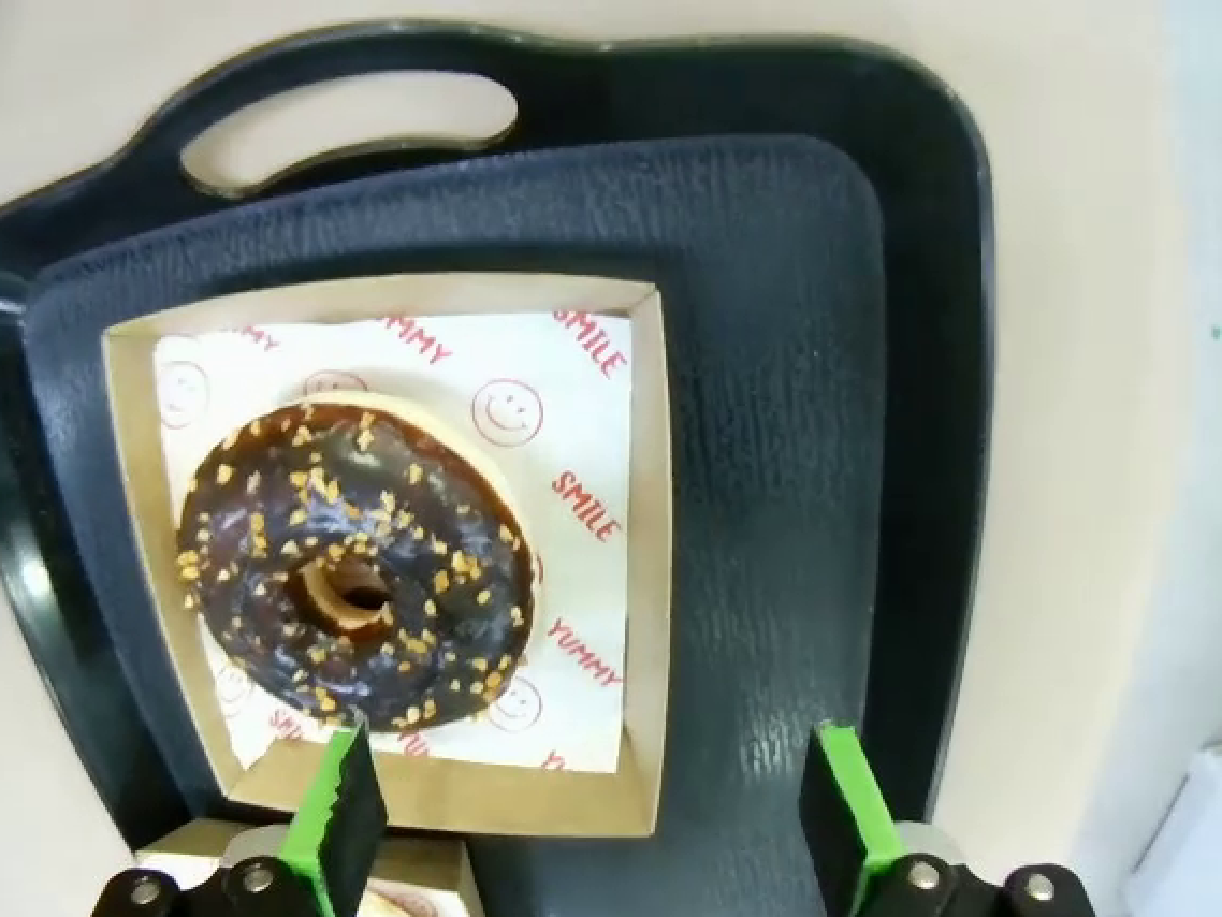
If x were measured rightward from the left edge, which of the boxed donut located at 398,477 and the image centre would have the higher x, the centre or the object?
the centre
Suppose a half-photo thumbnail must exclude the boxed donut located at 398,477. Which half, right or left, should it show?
right
